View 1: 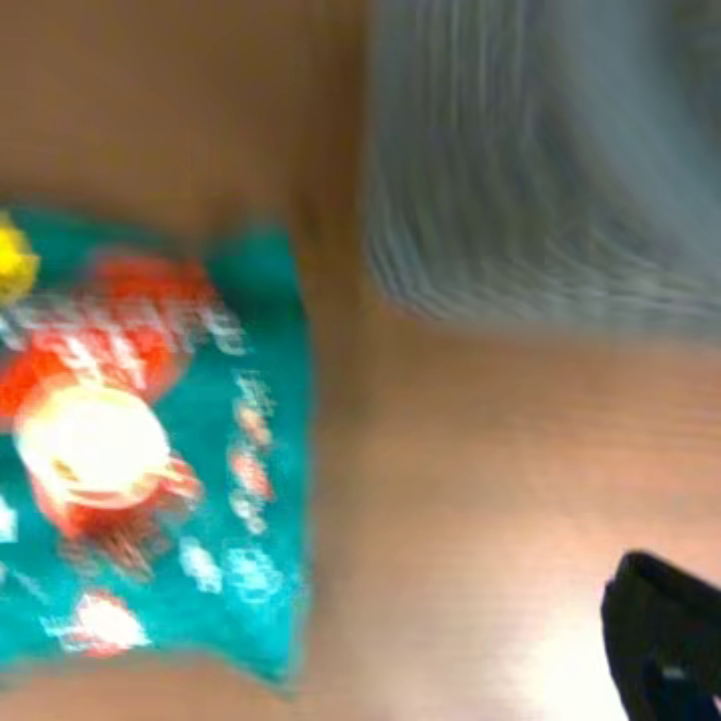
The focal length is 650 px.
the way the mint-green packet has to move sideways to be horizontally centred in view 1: right.
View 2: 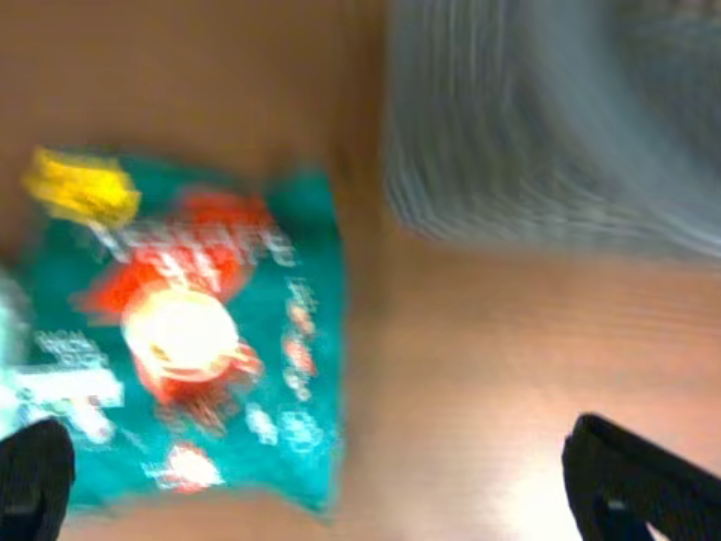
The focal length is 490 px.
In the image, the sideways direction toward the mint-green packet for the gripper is left.
